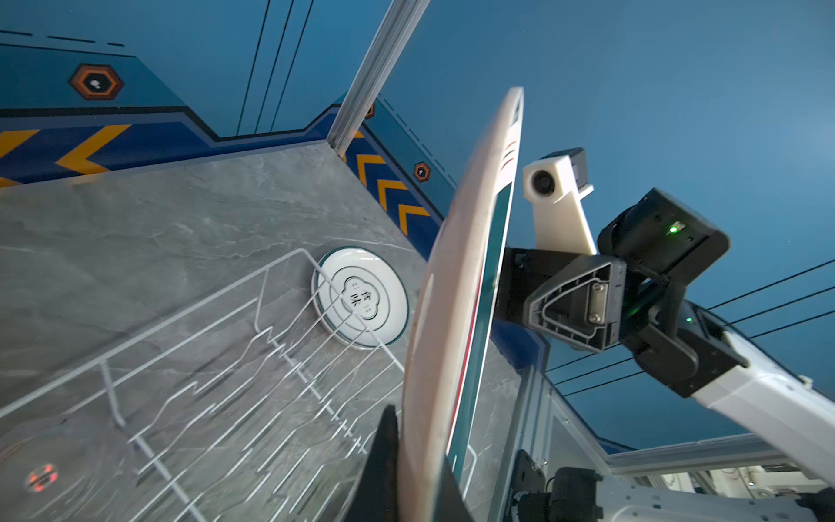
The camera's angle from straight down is 52°.
